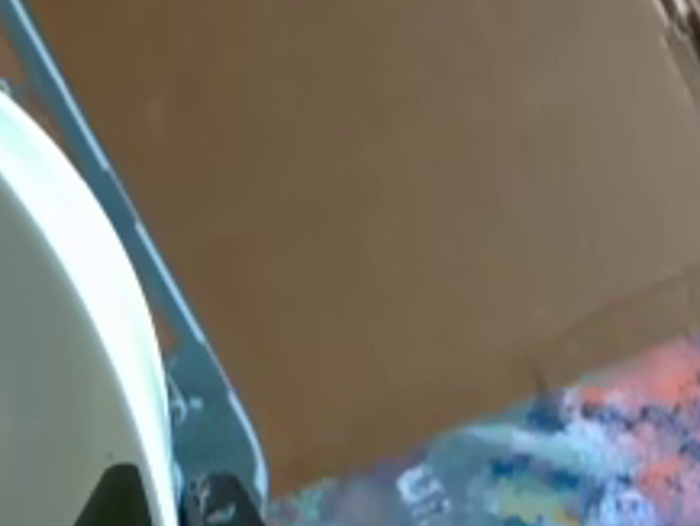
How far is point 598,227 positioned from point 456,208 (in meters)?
0.103

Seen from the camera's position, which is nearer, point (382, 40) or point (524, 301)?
point (382, 40)

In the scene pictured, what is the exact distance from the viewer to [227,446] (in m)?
0.513

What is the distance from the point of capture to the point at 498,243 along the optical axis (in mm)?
820

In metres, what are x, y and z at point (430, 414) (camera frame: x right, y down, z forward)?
(0.059, 0.117, 0.861)

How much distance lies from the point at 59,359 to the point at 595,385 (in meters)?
0.776

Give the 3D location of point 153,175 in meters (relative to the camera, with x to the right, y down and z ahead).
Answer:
(-0.153, -0.067, 0.801)

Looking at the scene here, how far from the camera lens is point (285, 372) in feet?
2.782

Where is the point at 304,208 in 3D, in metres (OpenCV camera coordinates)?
(-0.036, -0.043, 0.811)

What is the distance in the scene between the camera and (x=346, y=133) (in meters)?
0.796

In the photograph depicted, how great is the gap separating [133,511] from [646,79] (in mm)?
754

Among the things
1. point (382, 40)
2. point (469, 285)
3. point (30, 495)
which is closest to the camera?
point (30, 495)

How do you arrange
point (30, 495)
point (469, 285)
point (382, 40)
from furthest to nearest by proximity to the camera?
point (469, 285), point (382, 40), point (30, 495)

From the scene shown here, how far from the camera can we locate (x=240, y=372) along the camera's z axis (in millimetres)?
847

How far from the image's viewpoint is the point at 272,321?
2.740 ft

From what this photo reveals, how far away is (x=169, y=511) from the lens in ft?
0.283

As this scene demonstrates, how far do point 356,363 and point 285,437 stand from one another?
0.085 meters

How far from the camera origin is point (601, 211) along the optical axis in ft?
2.665

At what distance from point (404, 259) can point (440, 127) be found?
10.5 centimetres

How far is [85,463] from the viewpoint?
0.392 feet

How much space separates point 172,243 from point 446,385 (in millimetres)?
240

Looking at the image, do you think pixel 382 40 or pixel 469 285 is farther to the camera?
pixel 469 285

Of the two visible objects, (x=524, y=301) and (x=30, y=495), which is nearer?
(x=30, y=495)
